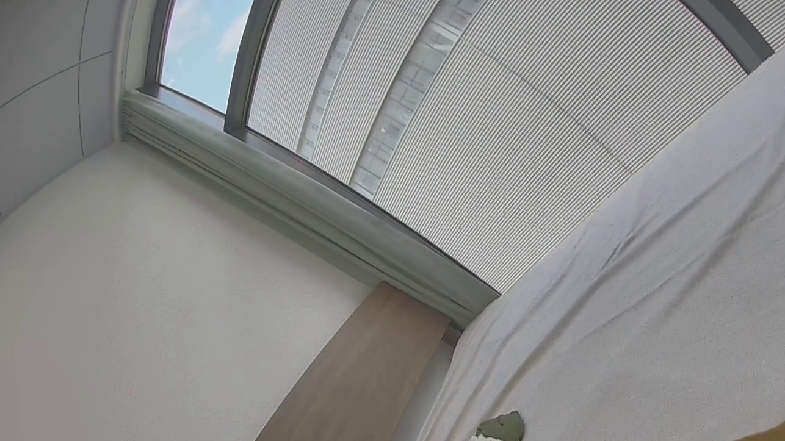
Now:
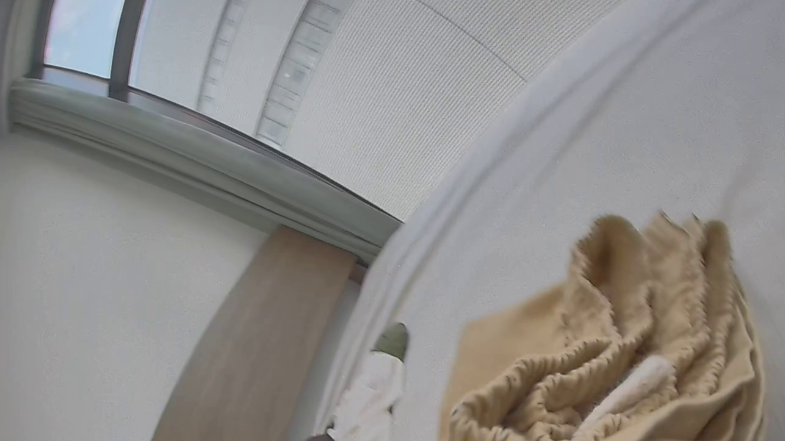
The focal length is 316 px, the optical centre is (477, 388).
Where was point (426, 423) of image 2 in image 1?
out of view
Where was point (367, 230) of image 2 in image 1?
[465, 297]
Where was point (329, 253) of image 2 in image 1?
[426, 314]
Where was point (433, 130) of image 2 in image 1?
[537, 210]
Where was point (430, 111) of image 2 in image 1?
[535, 192]
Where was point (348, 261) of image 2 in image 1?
[442, 323]
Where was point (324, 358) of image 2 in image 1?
[413, 414]
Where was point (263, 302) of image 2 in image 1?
[362, 353]
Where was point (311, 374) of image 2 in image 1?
[400, 429]
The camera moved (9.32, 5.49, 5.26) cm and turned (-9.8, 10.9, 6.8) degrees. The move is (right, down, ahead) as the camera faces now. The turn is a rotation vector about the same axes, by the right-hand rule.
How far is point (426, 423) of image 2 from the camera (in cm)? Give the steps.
Same point in image 1: out of view, so can't triangulate
Depth by eye ~ 36.8 cm
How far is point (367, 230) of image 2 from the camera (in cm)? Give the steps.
Same point in image 1: (465, 297)
Lens distortion: too large to triangulate
Depth by eye ~ 122.3 cm
